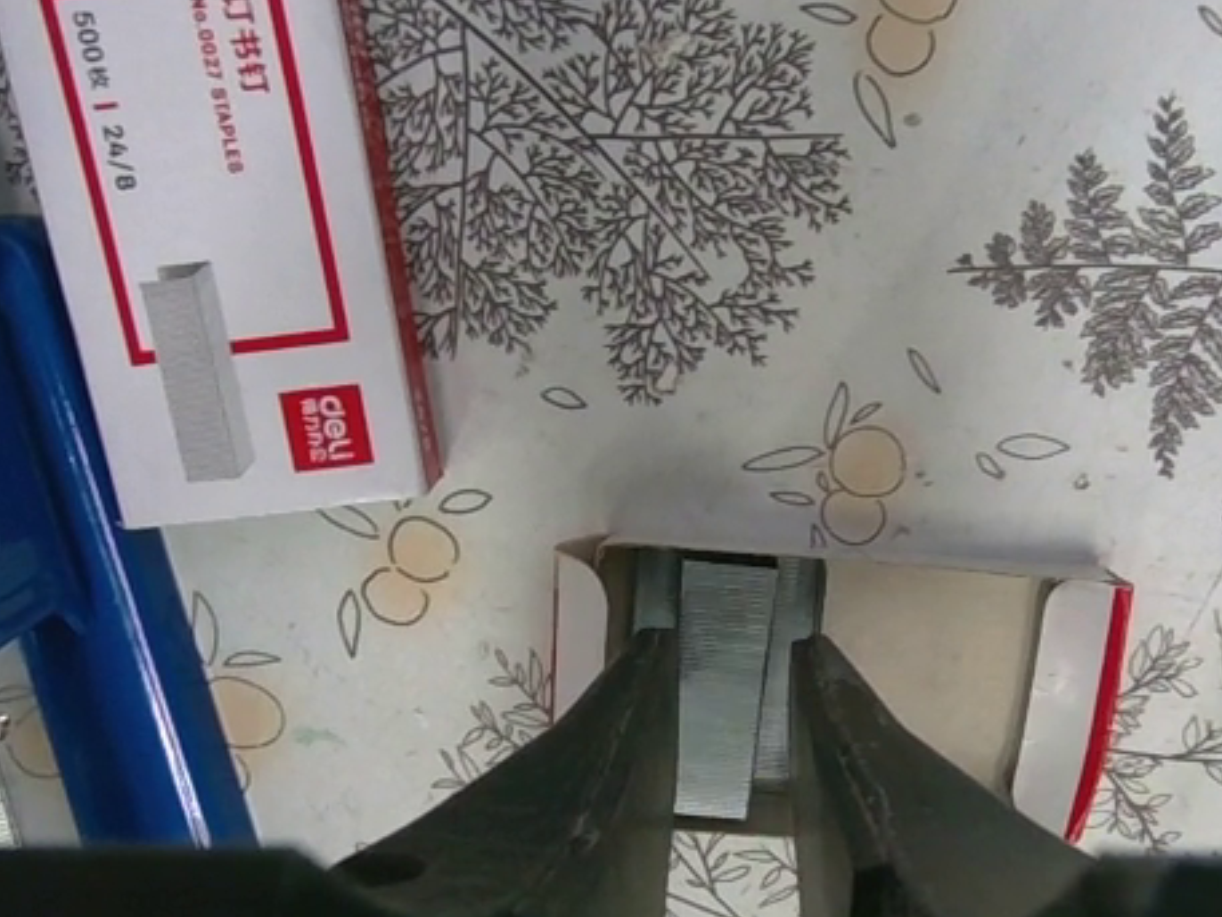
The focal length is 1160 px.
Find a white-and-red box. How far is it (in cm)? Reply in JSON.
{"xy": [180, 22], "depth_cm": 12.7}
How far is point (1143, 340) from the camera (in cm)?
15.1
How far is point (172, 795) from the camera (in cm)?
15.6
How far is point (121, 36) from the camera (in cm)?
12.7
